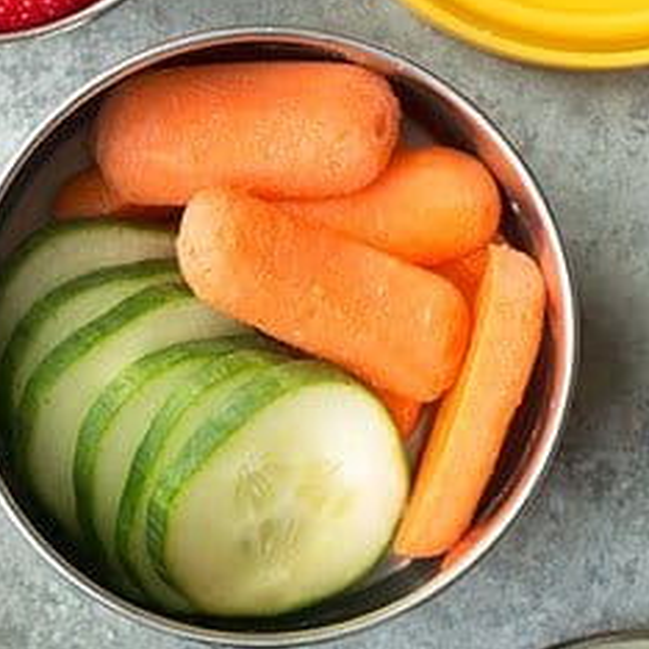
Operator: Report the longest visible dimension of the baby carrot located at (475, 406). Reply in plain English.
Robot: I make the baby carrot located at (475, 406) about 0.054 meters.
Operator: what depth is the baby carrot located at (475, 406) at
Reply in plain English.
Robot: Roughly 0.551 meters from the viewpoint.
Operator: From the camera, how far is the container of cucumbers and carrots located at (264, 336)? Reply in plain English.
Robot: About 0.561 meters.
